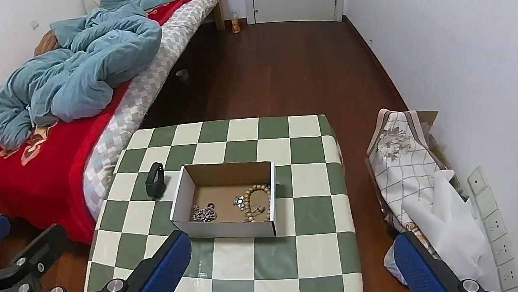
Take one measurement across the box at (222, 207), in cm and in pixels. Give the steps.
Real size ≈ 13.8 cm
Edge pixels: (222, 163), (222, 237)
Size in the image = 237 - 163 = 74 px
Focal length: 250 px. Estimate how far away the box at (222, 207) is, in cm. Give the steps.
Depth = focal length × real size / size in the image = 250 × 13.8 / 74 = 46.6 cm
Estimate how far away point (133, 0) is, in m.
1.517
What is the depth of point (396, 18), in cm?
115.0
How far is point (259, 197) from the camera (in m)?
0.482
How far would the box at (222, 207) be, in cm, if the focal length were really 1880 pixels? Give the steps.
Depth = focal length × real size / size in the image = 1880 × 13.8 / 74 = 350.6 cm
